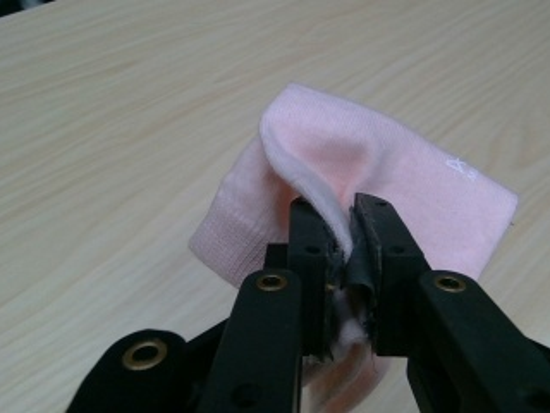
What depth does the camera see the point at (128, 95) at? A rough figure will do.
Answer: 11 in
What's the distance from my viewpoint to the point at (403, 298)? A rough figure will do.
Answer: 3 in
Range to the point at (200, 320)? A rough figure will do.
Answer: 8 in
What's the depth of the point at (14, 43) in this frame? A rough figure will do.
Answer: 12 in
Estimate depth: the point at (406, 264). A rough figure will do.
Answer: 3 in
